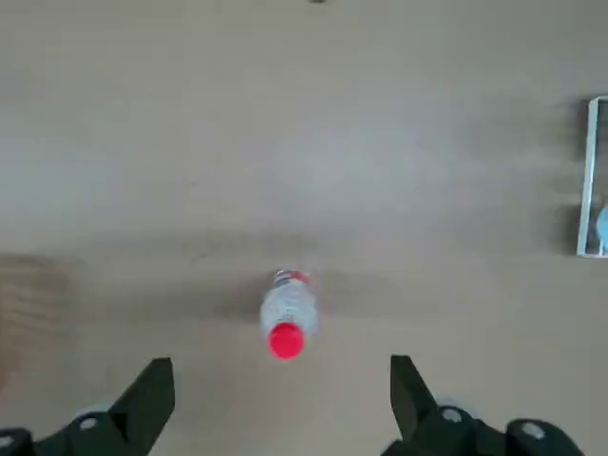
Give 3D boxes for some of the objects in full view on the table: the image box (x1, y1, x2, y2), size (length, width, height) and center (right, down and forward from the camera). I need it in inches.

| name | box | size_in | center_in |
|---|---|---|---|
| bottle with red cap | [260, 270, 318, 360] | [2.3, 1.6, 8.3] | [-0.6, 3.5, 17.1] |

